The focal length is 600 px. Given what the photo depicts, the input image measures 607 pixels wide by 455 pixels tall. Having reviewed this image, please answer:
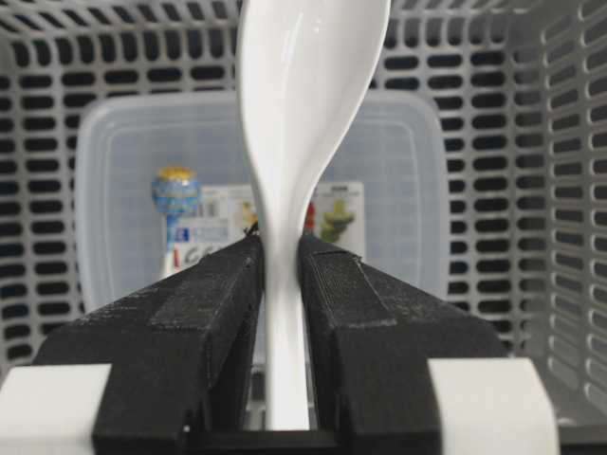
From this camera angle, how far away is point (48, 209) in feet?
1.422

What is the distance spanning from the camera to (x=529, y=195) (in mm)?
430

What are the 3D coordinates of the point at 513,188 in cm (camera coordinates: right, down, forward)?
(15.8, -2.5, 43.0)

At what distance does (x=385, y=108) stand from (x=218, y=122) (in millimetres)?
95

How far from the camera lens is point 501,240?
0.435m

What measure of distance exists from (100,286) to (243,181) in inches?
3.95

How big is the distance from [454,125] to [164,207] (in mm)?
224

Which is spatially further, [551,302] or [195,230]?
[551,302]

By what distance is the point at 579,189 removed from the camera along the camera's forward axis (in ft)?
1.254

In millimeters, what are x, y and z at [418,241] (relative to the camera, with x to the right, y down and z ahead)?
(72, 10, 347)

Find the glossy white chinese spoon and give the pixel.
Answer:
(308, 85)

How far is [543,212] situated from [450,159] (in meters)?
0.075

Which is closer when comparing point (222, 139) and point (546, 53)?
point (222, 139)

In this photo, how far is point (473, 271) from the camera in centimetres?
43.3

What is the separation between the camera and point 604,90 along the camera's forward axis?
0.352m

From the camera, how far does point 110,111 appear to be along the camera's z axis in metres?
0.340

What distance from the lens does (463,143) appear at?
430 mm
